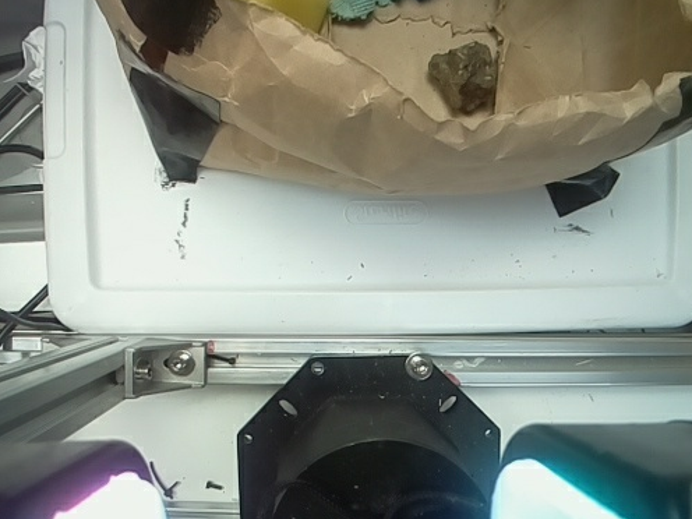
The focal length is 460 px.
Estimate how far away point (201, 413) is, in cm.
28.7
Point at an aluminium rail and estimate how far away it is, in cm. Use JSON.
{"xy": [264, 363], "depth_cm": 28.0}
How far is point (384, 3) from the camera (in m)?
0.266
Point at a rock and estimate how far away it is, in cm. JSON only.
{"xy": [462, 77], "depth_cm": 25.8}
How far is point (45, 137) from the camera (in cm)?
28.4
